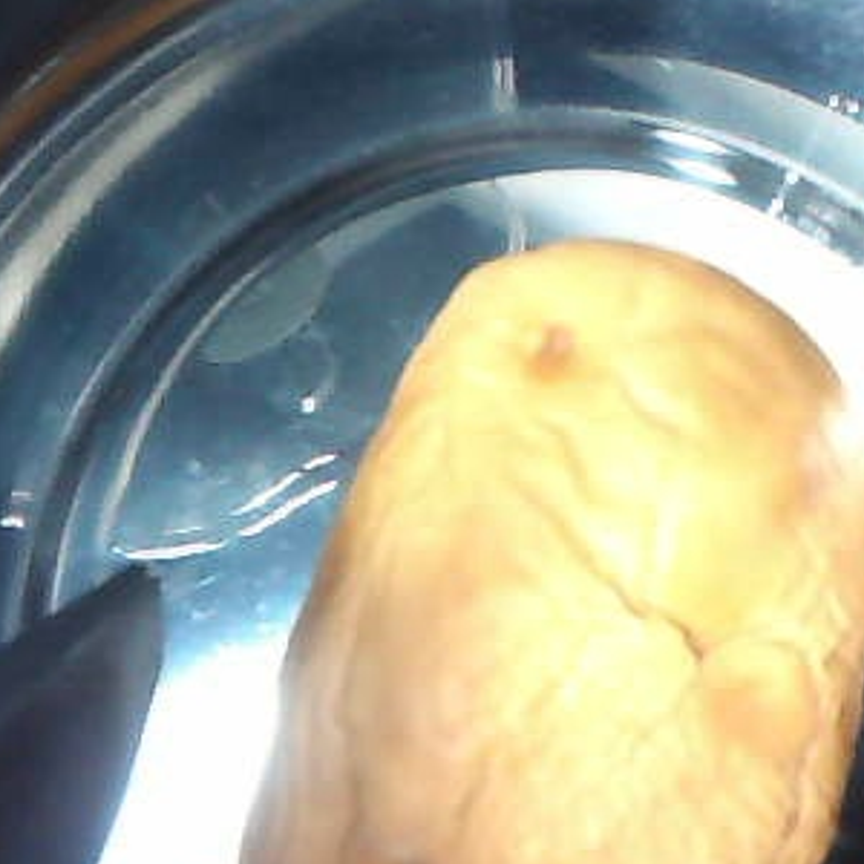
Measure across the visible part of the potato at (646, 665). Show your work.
True span ≈ 4.6 cm
Edges: (314, 588), (855, 715)
Span in the image = √((855 − 314)² + (715 − 588)²) = 556 px
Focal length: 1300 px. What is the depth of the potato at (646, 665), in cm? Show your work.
Distance from the camera = focal length × true span / span in the image = 1300 × 4.6 / 556 = 10.8 cm
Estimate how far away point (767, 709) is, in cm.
10.2
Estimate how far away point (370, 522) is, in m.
0.111
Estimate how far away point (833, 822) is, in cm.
10.6
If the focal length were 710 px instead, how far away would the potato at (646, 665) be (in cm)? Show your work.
Distance from the camera = focal length × true span / span in the image = 710 × 4.6 / 556 = 5.9 cm
